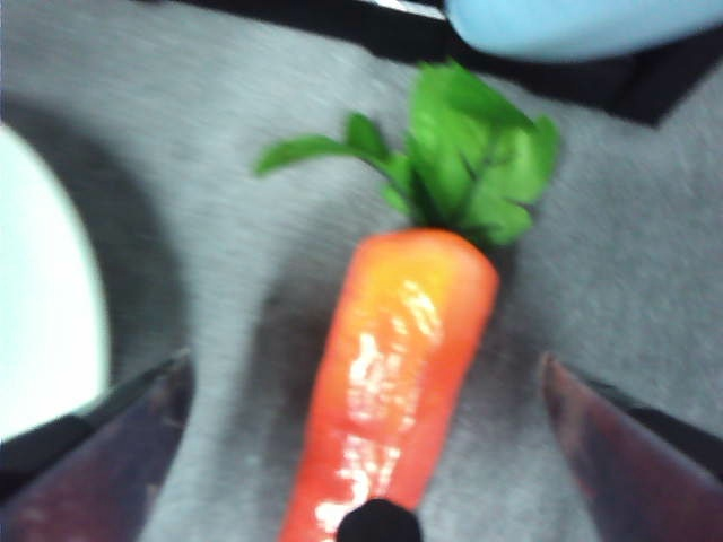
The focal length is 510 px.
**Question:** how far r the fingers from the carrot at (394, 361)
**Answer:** 0.014 m

